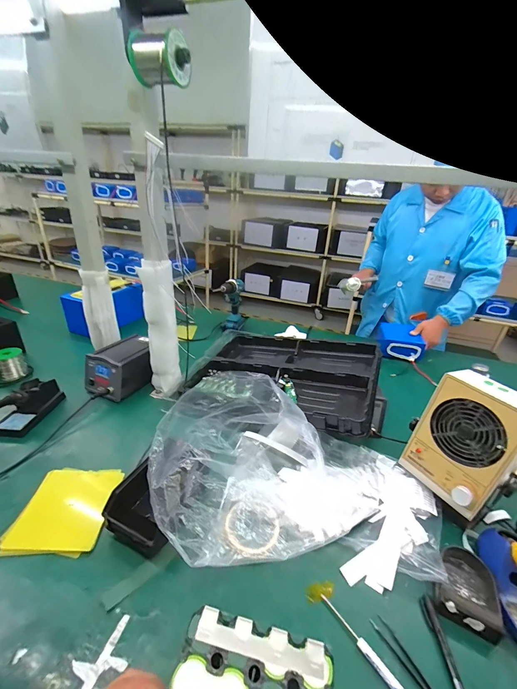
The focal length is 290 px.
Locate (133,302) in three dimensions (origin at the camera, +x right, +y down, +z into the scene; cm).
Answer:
(-53.5, -17.9, 125.1)

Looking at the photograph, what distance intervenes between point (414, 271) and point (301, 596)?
1.126 meters

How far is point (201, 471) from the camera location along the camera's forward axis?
522 mm

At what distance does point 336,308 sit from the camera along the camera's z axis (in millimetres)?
2802

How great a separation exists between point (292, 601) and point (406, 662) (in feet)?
0.489

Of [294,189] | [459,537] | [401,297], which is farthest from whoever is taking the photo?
[294,189]

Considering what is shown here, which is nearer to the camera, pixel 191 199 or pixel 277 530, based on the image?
pixel 277 530

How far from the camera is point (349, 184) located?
7.941 ft

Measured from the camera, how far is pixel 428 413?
1.786ft

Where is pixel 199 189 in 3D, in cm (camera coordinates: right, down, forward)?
(-41.2, -108.8, 204.9)

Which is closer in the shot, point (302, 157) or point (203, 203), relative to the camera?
point (302, 157)

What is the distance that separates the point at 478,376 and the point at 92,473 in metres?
0.746

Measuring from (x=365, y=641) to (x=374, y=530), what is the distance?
0.505ft

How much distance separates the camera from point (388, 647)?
0.377 meters

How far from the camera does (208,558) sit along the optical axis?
1.319ft

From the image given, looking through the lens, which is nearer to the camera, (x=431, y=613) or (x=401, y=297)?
(x=431, y=613)

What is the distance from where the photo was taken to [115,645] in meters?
0.364

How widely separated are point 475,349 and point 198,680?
2.519m

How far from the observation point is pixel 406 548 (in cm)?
47.6

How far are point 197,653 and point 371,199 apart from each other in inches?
109.16

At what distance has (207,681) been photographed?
25.0 centimetres

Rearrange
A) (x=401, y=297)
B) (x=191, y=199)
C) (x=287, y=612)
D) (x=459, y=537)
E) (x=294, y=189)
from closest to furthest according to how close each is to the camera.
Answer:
(x=287, y=612) < (x=459, y=537) < (x=401, y=297) < (x=191, y=199) < (x=294, y=189)

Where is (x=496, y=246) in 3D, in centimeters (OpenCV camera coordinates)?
(81.5, -33.4, 100.1)
